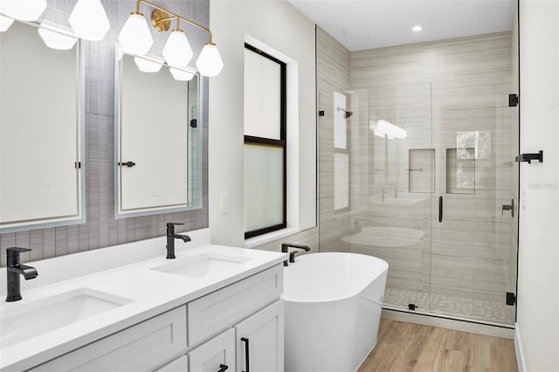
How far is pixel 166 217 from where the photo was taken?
6.40 ft

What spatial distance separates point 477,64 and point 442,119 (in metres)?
0.83

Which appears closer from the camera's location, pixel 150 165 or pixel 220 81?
pixel 150 165

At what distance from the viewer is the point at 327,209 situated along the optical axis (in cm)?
359

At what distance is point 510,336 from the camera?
308 cm

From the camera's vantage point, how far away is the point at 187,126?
2068mm

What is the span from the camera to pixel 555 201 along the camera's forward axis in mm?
1372

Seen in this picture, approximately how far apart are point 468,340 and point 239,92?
2518mm

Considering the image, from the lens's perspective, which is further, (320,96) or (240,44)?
(320,96)

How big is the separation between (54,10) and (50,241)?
0.83 m

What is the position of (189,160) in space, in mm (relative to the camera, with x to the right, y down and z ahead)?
(-468, -134, 2078)

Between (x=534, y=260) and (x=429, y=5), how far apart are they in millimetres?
2102

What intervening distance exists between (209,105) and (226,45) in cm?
42

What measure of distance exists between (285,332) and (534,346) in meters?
1.25

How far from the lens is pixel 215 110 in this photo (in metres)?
2.28

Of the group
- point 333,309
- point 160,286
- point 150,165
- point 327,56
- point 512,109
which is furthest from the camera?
point 327,56

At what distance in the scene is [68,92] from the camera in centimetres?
149

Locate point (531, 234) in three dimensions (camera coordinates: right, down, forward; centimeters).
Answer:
(130, 25, 207)

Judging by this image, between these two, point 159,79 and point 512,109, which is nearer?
point 159,79

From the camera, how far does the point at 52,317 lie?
1245 mm

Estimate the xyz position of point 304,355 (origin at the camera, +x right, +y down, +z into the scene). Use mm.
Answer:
(143, 976, 2305)

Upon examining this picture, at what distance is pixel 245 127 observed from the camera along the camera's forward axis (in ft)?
9.43

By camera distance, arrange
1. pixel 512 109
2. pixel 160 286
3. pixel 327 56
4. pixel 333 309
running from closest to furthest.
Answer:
pixel 160 286, pixel 333 309, pixel 512 109, pixel 327 56
